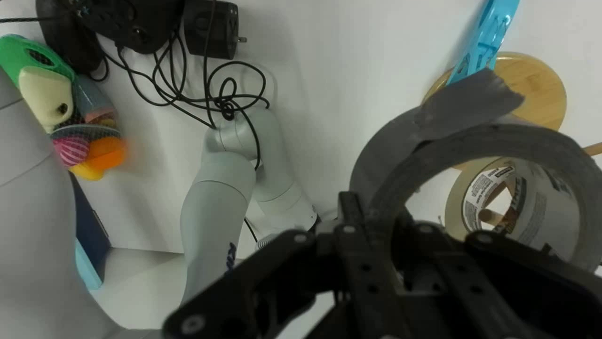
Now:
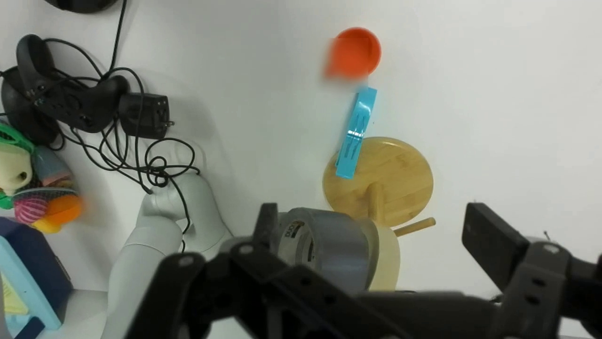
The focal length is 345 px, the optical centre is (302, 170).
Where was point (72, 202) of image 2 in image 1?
[114, 145]
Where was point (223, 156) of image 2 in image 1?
[298, 85]
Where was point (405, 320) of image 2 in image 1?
on the gripper
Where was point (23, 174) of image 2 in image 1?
[64, 106]
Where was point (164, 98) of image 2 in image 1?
[235, 7]
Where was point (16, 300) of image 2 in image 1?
hidden
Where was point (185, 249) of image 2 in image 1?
[250, 197]
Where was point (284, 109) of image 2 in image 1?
[386, 19]
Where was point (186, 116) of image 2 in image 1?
[259, 32]
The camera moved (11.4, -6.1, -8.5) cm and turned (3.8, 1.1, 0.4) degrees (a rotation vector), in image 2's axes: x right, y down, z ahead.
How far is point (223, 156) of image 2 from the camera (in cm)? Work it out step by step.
Match in image 1: (298, 85)
Lens distortion: small
Without the rotation = (298, 85) rotated by (-3.8, -1.1, -0.4) degrees = (291, 109)
Parallax in x = 291 - 223 = 68 px
Pixels from centre = 291 - 302 = -11 px
Depth = (focal length * move right - pixels from centre * move ahead) / parallax = (345 * 11.4 - (-11) * (-8.5)) / 68 = (3933 - 93.5) / 68 = 3839.5 / 68 = 56.5 cm
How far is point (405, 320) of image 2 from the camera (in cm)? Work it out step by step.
Match in image 1: it moves with the camera, so can't triangulate
Depth ~ 8.6 cm
